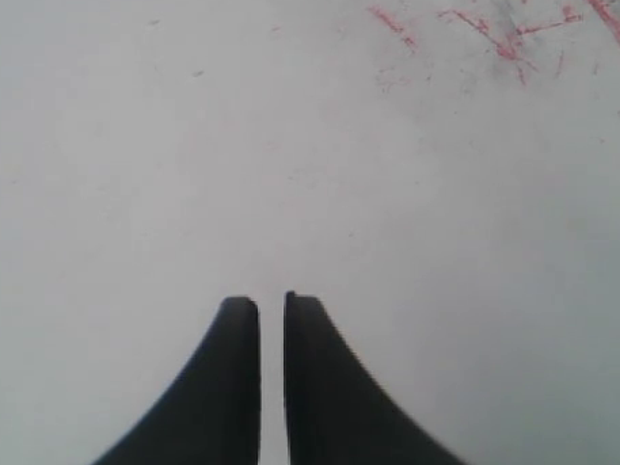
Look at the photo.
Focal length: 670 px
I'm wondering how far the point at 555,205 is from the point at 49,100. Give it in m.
0.286
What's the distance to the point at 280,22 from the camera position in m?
0.383
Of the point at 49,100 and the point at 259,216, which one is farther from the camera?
point at 49,100
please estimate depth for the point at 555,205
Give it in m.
0.308
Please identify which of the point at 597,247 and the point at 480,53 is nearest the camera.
point at 597,247
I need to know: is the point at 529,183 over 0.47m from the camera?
no
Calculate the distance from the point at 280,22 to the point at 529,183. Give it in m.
0.169
